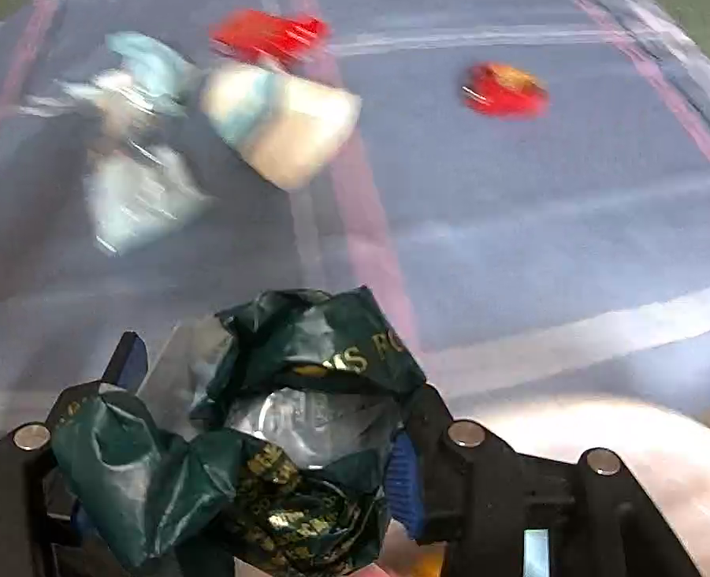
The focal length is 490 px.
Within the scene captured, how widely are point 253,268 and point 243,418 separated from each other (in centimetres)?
19.8

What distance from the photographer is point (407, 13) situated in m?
0.436

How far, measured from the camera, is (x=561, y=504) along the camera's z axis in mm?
78

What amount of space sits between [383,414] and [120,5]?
609 millimetres

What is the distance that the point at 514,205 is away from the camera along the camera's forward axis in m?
0.311

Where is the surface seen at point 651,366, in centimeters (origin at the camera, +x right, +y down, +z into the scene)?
(18.7, 5.4, 25.9)

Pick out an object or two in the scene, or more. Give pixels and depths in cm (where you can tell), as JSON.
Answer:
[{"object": "red crumpled wrapper", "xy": [504, 89], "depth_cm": 33.0}, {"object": "white paper cup", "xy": [282, 119], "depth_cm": 31.0}, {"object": "red box", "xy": [267, 35], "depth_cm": 38.1}, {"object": "clear plastic bag", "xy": [133, 174]}, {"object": "crumpled dark green bag", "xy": [259, 450], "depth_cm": 8.9}]

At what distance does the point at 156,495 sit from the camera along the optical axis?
7.1cm

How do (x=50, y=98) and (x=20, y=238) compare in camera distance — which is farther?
(x=50, y=98)

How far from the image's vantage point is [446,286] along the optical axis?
0.281m

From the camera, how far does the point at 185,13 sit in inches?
17.93

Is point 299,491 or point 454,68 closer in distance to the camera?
point 299,491

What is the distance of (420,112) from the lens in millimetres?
358

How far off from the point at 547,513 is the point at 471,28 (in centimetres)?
45.8

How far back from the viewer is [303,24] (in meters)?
0.375

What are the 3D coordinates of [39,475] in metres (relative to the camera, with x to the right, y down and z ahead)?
(-0.053, 0.036, 0.068)

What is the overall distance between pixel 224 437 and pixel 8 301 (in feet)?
0.917

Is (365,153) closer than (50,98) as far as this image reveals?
Yes
